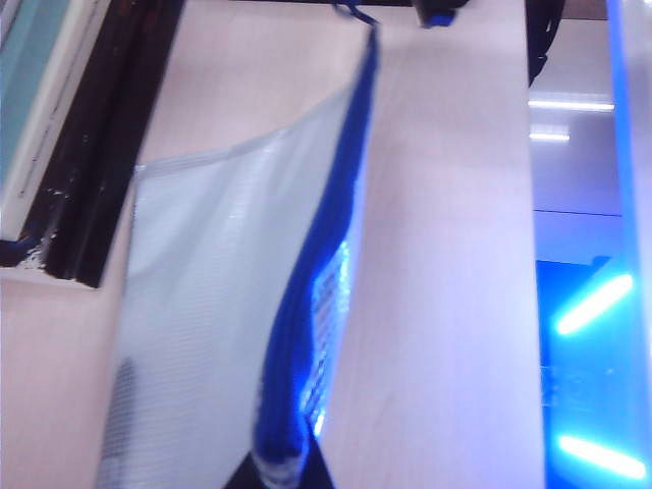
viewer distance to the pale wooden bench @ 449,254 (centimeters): 34.4
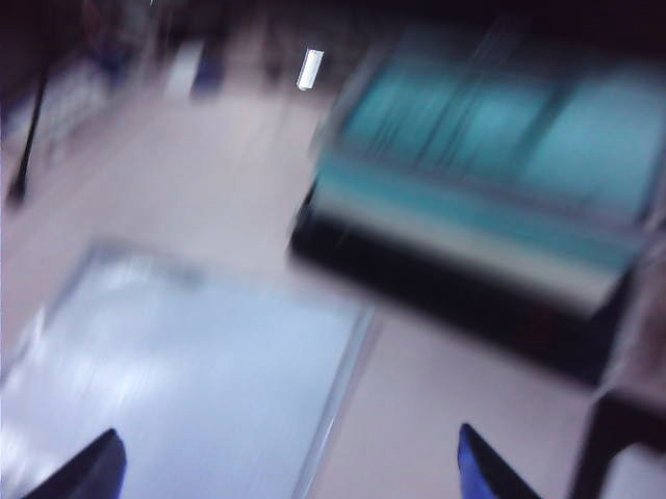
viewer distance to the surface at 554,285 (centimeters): 34.9
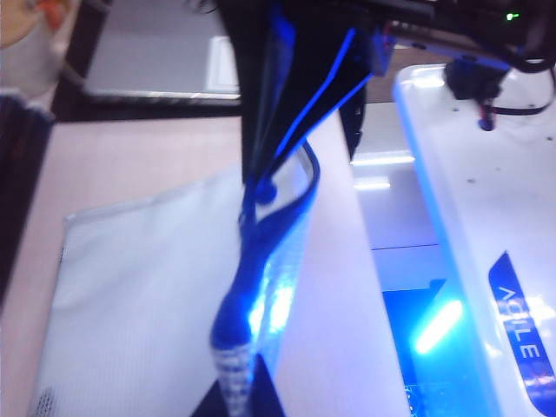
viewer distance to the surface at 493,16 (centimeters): 14.9
